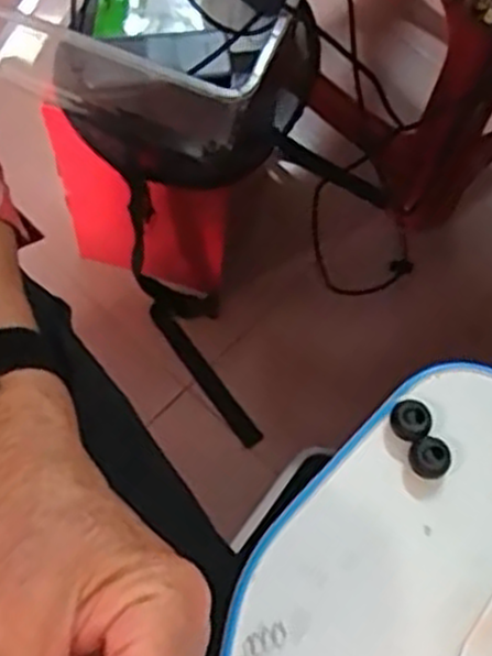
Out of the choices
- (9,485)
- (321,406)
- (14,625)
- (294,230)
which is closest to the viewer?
(14,625)

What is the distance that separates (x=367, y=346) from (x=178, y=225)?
0.294 metres

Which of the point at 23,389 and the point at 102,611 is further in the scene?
the point at 23,389

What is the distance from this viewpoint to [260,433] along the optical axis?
3.404 ft

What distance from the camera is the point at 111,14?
834 mm

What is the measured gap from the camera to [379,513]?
0.377m

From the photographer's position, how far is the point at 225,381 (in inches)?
42.15

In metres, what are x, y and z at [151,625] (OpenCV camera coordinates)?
(-0.027, 0.085, 0.251)

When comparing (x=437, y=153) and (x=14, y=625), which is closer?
(x=14, y=625)

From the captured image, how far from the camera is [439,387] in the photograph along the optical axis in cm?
39.6

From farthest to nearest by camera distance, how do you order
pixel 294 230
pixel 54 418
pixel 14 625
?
1. pixel 294 230
2. pixel 54 418
3. pixel 14 625

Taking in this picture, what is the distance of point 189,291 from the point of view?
1.079 m

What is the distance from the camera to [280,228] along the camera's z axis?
3.943 ft

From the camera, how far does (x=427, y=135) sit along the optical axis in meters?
0.907

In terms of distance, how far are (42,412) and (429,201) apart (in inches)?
36.02

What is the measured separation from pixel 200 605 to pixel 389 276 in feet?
2.898

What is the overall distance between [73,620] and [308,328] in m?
0.875

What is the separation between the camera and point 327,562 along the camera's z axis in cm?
36.8

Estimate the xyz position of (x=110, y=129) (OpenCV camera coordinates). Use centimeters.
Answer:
(-12.8, -18.7, 80.0)

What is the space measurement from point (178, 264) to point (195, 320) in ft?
0.305

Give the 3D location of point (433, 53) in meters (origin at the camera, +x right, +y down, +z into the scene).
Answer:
(0.279, -0.410, 1.275)

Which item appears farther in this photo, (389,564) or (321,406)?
(321,406)
